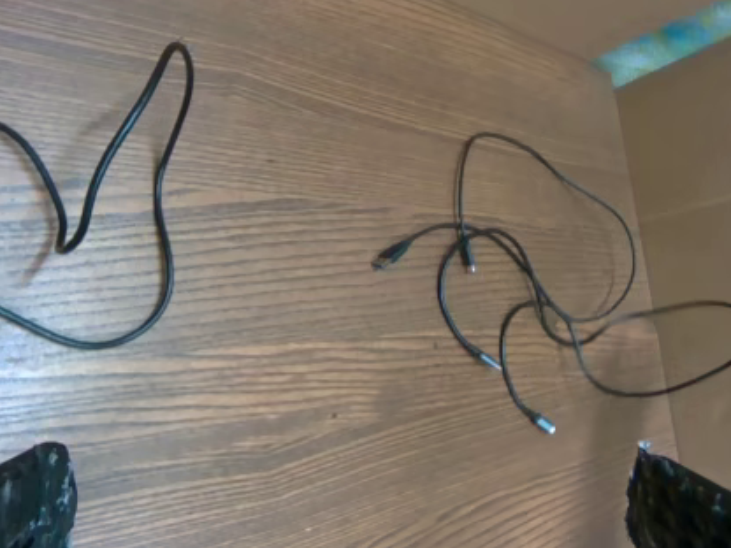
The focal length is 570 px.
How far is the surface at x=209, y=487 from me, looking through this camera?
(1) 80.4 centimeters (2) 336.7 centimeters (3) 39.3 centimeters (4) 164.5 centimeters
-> 3
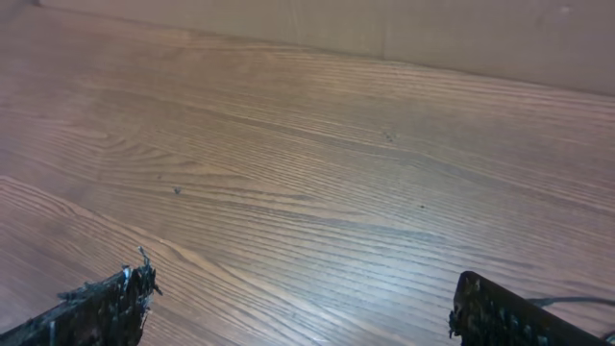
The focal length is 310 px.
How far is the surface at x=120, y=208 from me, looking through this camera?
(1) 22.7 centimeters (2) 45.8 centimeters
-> 2
